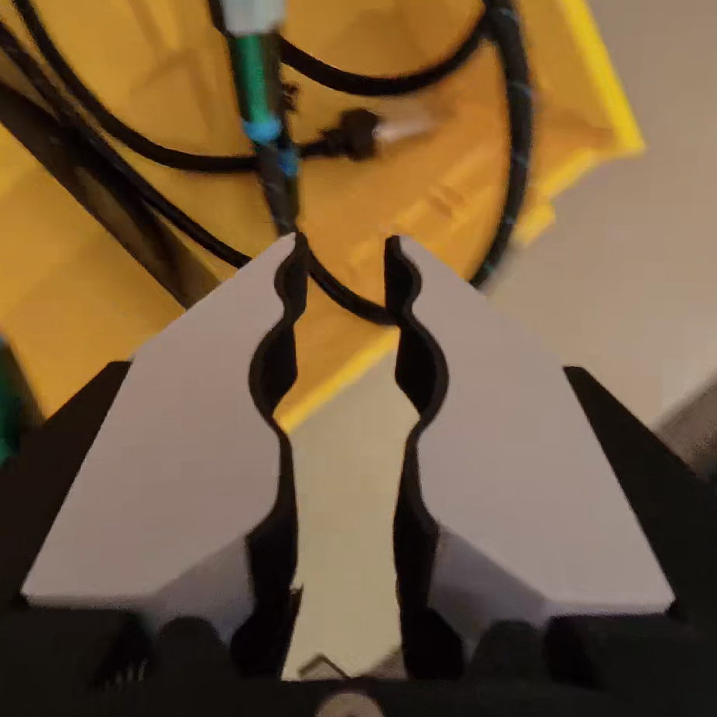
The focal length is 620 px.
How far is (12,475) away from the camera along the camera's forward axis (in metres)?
0.077

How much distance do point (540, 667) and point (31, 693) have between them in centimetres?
4.6

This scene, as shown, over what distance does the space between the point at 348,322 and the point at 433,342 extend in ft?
0.370

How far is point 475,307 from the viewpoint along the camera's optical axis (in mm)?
108

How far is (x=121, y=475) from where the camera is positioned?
0.077m

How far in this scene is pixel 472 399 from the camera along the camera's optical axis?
89mm

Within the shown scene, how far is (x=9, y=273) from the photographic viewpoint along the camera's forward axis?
9.97 inches

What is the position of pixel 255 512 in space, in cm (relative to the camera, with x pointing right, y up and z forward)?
(-1.2, -1.7, 7.3)

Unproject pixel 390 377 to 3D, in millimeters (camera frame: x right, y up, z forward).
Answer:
(16, -8, 326)

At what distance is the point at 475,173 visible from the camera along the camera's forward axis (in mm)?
223

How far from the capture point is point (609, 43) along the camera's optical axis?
276 mm

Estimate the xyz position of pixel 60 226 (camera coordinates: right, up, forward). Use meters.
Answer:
(-0.123, 0.055, 0.251)

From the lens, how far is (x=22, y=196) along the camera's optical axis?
9.52 inches

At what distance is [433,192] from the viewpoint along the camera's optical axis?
230 millimetres

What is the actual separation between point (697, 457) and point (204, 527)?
1.645m
